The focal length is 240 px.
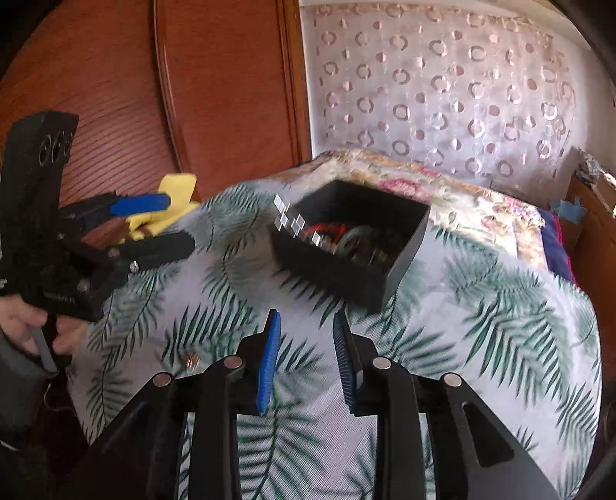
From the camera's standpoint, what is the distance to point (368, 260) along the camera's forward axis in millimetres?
236

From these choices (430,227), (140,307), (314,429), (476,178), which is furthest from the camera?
(476,178)

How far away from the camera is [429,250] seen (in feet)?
0.846

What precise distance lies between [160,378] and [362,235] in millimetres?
234

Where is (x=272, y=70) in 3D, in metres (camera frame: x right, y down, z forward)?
(-0.175, -0.955, 0.909)

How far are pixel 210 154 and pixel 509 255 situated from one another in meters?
1.021

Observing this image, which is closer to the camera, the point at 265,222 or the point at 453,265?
the point at 453,265

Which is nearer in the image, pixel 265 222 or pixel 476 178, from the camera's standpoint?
pixel 265 222

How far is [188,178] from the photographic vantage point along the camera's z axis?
0.578m

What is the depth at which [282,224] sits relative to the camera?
0.734 ft

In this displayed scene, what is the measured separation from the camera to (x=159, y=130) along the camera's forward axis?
0.652 m

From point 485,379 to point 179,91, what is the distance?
41.76 inches

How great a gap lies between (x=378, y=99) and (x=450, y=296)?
2.012 meters

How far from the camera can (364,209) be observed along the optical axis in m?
0.281

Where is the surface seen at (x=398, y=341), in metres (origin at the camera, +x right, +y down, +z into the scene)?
(0.076, 0.068, 0.179)

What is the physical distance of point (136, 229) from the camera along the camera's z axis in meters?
0.521

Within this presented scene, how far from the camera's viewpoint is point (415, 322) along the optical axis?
0.624ft
